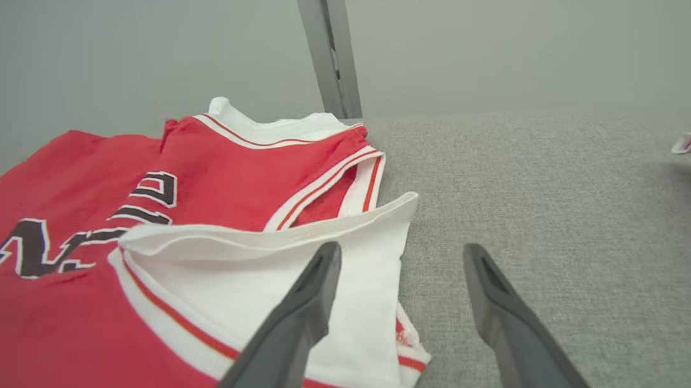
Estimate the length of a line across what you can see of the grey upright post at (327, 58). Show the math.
Actual span ≈ 7.8 cm
Edge pixels: (312, 61), (352, 55)
Span in the image = √((352 − 312)² + (61 − 55)²) = 40 px
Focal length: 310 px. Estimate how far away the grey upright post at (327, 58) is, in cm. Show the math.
Depth = focal length × actual span / span in the image = 310 × 7.8 / 40 = 60.5 cm
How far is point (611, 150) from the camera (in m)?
0.237
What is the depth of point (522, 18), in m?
0.499
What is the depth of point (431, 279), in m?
0.157
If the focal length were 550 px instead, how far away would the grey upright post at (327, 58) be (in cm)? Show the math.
Depth = focal length × actual span / span in the image = 550 × 7.8 / 40 = 107.2 cm
